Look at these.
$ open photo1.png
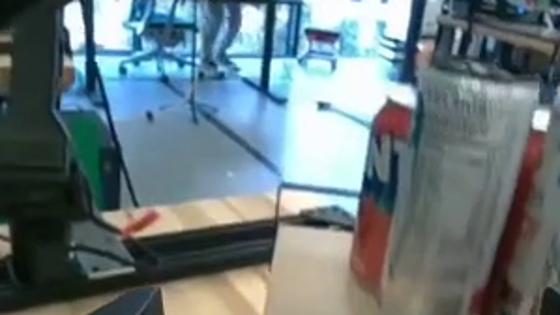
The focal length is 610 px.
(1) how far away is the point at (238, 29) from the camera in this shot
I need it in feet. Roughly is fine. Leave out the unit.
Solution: 15
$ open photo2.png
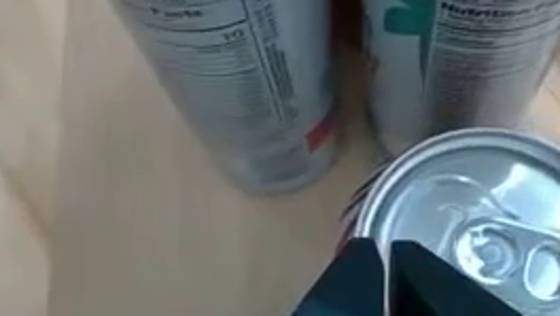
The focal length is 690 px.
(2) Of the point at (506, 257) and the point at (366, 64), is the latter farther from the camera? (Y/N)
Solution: Y
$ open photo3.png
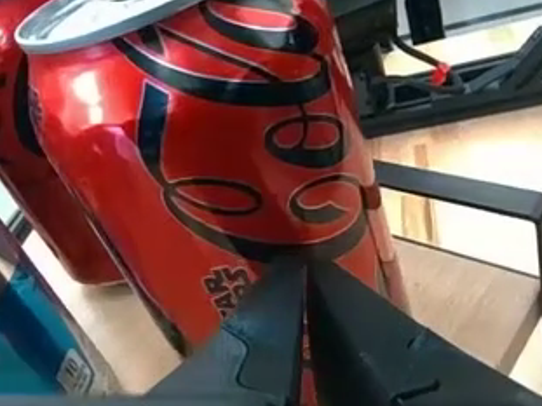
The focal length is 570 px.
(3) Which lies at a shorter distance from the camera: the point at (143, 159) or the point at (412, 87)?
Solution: point at (143, 159)
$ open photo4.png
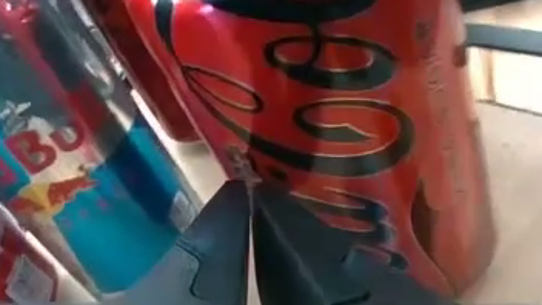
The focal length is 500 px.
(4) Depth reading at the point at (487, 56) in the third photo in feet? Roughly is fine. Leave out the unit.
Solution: 2
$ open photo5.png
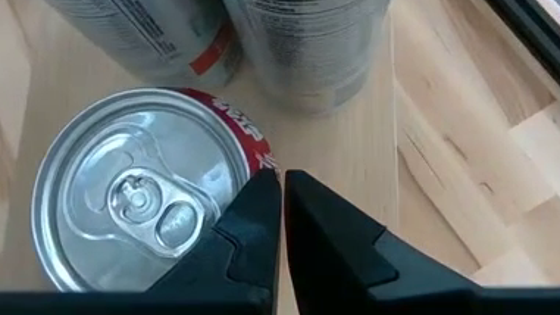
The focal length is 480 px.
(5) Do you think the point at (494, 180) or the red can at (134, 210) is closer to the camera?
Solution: red can at (134, 210)
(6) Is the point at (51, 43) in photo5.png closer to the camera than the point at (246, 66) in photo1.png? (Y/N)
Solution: Y
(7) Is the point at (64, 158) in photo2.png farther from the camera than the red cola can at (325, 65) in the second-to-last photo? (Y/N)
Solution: Y
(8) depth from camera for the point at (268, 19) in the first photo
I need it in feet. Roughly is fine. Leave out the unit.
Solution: 15
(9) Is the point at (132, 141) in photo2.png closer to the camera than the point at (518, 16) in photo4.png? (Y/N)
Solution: Y
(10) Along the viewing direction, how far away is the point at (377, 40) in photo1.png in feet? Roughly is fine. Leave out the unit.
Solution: 16
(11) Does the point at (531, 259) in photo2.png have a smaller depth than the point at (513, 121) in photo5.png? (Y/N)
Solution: Y
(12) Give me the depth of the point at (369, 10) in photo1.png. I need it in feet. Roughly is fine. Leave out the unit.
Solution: 16
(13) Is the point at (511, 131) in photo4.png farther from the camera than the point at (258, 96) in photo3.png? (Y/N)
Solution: Y
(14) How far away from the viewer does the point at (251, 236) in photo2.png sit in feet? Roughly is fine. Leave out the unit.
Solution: 1
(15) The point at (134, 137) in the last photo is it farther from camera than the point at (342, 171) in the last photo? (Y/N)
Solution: N
